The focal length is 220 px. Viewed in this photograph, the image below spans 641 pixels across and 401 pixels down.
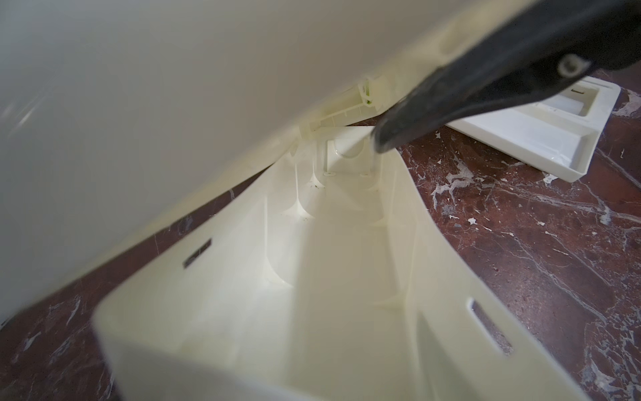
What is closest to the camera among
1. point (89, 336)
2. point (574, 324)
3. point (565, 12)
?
point (565, 12)

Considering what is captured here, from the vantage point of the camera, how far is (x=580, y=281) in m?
0.256

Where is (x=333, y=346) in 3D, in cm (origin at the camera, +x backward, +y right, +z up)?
(-7.5, 0.5, -4.6)

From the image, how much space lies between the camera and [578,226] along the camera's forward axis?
0.282 m

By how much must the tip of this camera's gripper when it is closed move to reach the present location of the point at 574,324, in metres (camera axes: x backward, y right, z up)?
(-0.145, 0.274, -0.075)

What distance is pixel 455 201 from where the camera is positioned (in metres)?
0.317

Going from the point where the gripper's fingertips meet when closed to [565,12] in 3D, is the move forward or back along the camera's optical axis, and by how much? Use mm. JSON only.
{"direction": "back", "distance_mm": 52}

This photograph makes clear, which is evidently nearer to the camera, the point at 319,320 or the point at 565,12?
the point at 565,12

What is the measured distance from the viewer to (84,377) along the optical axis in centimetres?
27.9

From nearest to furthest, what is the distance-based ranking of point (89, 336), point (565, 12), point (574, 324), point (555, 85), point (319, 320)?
point (565, 12) < point (555, 85) < point (319, 320) < point (574, 324) < point (89, 336)

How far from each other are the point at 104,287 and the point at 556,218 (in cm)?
62.9

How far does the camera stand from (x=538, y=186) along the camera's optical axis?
31.1 cm

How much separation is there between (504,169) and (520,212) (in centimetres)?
6.5

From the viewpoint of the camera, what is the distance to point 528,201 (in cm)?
30.4

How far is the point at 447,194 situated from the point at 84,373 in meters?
0.524

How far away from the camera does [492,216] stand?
301 mm

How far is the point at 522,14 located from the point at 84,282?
511mm

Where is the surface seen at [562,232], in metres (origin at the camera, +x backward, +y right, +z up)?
(-0.281, 0.305, -0.039)

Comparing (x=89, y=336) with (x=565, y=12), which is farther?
(x=89, y=336)

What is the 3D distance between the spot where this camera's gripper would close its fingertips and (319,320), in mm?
28

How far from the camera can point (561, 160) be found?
0.795 feet

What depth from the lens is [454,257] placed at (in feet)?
0.262

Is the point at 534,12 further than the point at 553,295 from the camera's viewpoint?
No

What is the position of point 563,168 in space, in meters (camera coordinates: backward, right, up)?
(-0.225, 0.245, 0.029)

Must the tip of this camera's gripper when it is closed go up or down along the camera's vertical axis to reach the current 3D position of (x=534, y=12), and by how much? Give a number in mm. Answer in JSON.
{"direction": "up", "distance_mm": 85}

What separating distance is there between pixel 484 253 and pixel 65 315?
1.884ft

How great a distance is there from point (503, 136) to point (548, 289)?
0.173 meters
